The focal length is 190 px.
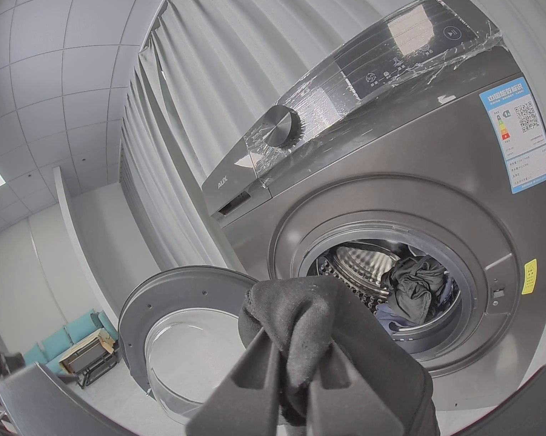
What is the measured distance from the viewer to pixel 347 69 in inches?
6.63

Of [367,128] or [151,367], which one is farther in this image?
[151,367]

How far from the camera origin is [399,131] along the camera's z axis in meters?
0.162

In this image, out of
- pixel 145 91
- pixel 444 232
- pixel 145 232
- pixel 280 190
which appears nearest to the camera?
pixel 444 232

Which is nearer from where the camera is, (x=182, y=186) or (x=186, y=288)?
(x=186, y=288)

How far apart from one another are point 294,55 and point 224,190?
0.822 meters

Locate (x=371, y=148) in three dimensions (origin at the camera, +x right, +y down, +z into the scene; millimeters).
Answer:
(112, -82, 189)

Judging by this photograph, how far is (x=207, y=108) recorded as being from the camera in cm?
109.7

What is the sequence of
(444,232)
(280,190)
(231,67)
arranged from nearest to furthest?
(444,232), (280,190), (231,67)

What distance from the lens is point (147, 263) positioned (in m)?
3.300

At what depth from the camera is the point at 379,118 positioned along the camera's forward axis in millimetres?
169

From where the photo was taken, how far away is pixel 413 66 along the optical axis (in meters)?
0.120

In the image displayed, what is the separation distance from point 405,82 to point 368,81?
0.041m

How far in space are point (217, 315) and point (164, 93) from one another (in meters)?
1.764

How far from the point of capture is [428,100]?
13.0 cm

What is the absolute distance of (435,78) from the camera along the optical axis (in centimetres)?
11.4

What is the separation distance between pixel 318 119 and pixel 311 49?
2.427 feet

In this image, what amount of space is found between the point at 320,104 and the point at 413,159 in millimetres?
128

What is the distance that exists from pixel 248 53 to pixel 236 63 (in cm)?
9.3

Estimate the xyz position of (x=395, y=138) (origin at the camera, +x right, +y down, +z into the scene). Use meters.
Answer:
(0.133, -0.089, 0.168)

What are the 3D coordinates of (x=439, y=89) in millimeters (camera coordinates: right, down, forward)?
(162, -131, 117)

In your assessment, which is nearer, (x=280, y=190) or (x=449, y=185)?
(x=449, y=185)

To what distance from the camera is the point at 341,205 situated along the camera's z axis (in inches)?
10.00
